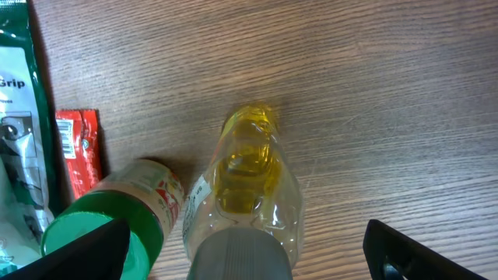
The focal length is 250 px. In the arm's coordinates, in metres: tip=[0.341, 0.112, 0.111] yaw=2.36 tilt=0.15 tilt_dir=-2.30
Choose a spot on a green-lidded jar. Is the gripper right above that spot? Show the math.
Green-lidded jar: pixel (137, 195)
Spot straight below the gripper: (248, 140)
Offset right in the image ≈ -0.072 m
Offset up in the image ≈ -0.021 m
Image right, in the arm's axes = (cos(yaw), sin(yaw)) = (cos(2.36), sin(2.36)) = (-0.710, 0.704)
Image up, in the arm's axes = (-sin(yaw), cos(yaw)) = (-0.704, -0.710)
Move = offset right * image right + offset up * image up = -0.072 * (-0.710, 0.704) + (-0.021) * (-0.704, -0.710) = (0.066, -0.036) m
New position = tip + move = (0.341, 0.112) + (0.066, -0.036) = (0.407, 0.076) m
Length of the move = sqrt(0.066^2 + (-0.036)^2) = 0.075 m
Lined up (within 0.02 m)? 0.075 >= 0.02, so no
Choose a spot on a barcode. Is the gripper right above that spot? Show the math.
Barcode: pixel (64, 124)
Spot straight below the gripper: (248, 140)
Offset right in the image ≈ -0.151 m
Offset up in the image ≈ 0.015 m
Image right, in the arm's axes = (cos(yaw), sin(yaw)) = (cos(2.36), sin(2.36)) = (-0.710, 0.704)
Image up, in the arm's axes = (-sin(yaw), cos(yaw)) = (-0.704, -0.710)
Move = offset right * image right + offset up * image up = -0.151 * (-0.710, 0.704) + 0.015 * (-0.704, -0.710) = (0.097, -0.117) m
New position = tip + move = (0.341, 0.112) + (0.097, -0.117) = (0.438, -0.005) m
Length of the move = sqrt(0.097^2 + (-0.117)^2) = 0.152 m
Lined up (within 0.02 m)? 0.152 >= 0.02, so no
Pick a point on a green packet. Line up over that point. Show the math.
Green packet: pixel (26, 144)
Spot straight below the gripper: (248, 140)
Offset right in the image ≈ -0.180 m
Offset up in the image ≈ 0.000 m
Image right, in the arm's axes = (cos(yaw), sin(yaw)) = (cos(2.36), sin(2.36)) = (-0.710, 0.704)
Image up, in the arm's axes = (-sin(yaw), cos(yaw)) = (-0.704, -0.710)
Move = offset right * image right + offset up * image up = -0.180 * (-0.710, 0.704) + 0.000 * (-0.704, -0.710) = (0.128, -0.127) m
New position = tip + move = (0.341, 0.112) + (0.128, -0.127) = (0.469, -0.015) m
Length of the move = sqrt(0.128^2 + (-0.127)^2) = 0.180 m
Lined up to begin with (within 0.02 m)? 0.180 >= 0.02, so no
